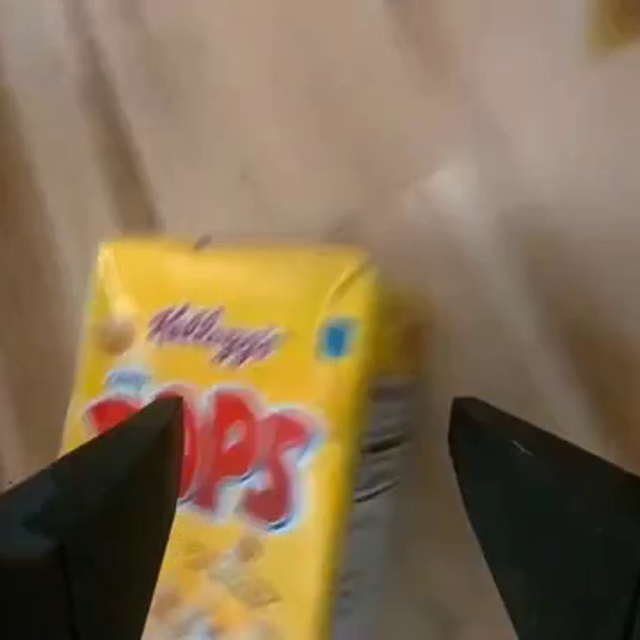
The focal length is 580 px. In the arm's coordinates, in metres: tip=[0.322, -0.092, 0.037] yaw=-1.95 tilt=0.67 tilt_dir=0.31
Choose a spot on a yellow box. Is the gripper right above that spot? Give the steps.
Yellow box: at (224, 443)
Where the gripper would land: (339, 424)
Gap right in the picture: about -0.025 m
Gap up in the picture: about -0.004 m
Picture right, in the arm's axes = (cos(yaw), sin(yaw)) = (cos(-1.95), sin(-1.95)) = (-0.370, -0.929)
Picture up, in the arm's axes = (-sin(yaw), cos(yaw)) = (0.929, -0.370)
Move = gap right * picture right + gap up * picture up = -0.025 * (-0.370, -0.929) + (-0.004) * (0.929, -0.370) = (0.006, 0.025) m
New position = tip + move = (0.322, -0.092) + (0.006, 0.025) = (0.328, -0.067) m
Length of the move = sqrt(0.006^2 + 0.025^2) = 0.026 m
Lined up (within 0.02 m)? 0.026 >= 0.02, so no
